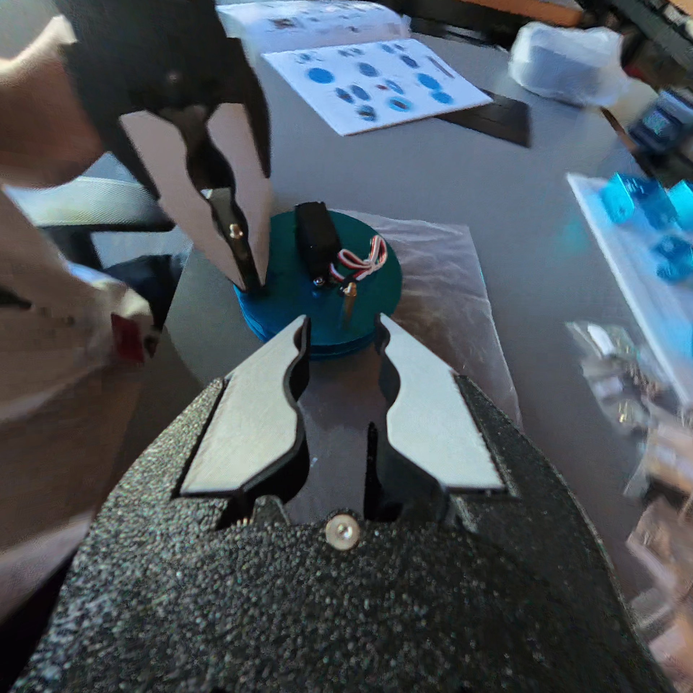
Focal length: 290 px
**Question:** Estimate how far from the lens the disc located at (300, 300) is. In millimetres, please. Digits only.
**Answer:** 195

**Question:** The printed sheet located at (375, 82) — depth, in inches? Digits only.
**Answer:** 16.9

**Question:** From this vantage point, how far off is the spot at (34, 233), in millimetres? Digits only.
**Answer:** 202

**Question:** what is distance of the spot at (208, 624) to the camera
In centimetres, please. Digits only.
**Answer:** 4.1

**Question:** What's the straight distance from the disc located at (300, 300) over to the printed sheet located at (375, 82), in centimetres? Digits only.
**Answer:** 43.4

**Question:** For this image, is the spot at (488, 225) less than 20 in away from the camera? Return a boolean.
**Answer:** True

